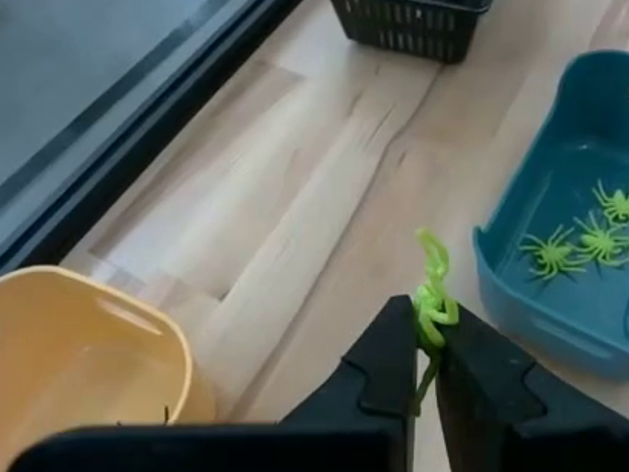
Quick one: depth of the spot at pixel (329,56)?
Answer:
The depth of the spot at pixel (329,56) is 35.0 cm.
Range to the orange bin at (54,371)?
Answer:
The estimated depth of the orange bin at (54,371) from the camera is 25.0 cm.
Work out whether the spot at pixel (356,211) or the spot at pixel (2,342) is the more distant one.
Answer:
As for the spot at pixel (356,211) and the spot at pixel (2,342), the farther away is the spot at pixel (356,211).
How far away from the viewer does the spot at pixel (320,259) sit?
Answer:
The distance from the camera to the spot at pixel (320,259) is 26.8 cm.
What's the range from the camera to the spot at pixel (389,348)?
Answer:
From where the picture was taken, the spot at pixel (389,348) is about 7.9 cm away.
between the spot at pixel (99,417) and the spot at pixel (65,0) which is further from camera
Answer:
From the camera's viewpoint, the farther of the spot at pixel (99,417) and the spot at pixel (65,0) is the spot at pixel (65,0).
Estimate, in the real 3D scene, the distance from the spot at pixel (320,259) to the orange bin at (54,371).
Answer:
The Euclidean distance from the spot at pixel (320,259) to the orange bin at (54,371) measures 13.6 cm.
